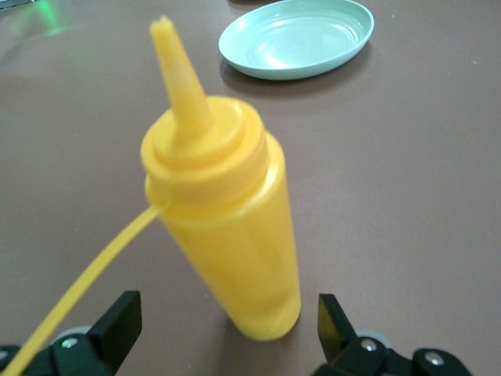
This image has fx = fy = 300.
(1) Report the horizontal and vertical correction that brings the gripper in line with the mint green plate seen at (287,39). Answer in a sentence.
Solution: The sideways and vertical offset from the gripper's axis to the mint green plate seen at (287,39) is 2.5 inches to the right and 9.3 inches up.
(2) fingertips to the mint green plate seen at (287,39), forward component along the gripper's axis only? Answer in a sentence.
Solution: In the gripper's forward direction, the gap from the tips to the mint green plate seen at (287,39) measures 11.1 inches.
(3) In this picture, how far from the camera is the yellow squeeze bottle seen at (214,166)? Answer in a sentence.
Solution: The yellow squeeze bottle seen at (214,166) has a depth from the camera of 3.1 inches.
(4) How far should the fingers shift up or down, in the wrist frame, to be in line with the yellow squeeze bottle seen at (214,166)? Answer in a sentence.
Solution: In the eye-in-hand camera, the up/down gap between the gripper's aim and the yellow squeeze bottle seen at (214,166) is 3.0 inches up.
